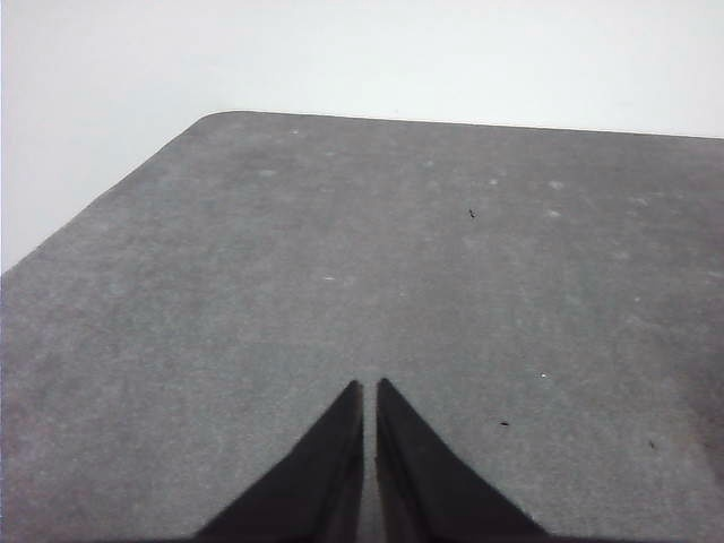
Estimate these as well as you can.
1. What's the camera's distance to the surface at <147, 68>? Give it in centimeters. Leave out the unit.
69.6
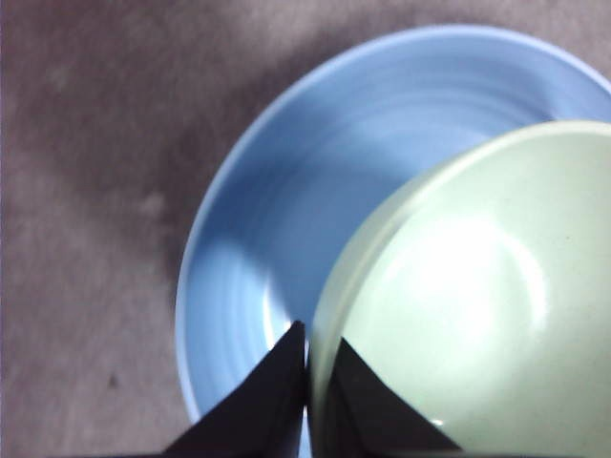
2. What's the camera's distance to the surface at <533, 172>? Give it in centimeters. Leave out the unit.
13.7
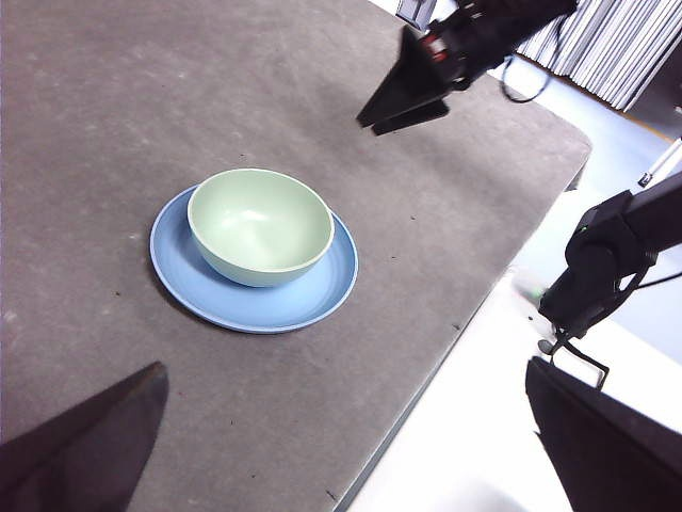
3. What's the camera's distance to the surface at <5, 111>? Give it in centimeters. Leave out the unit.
53.9
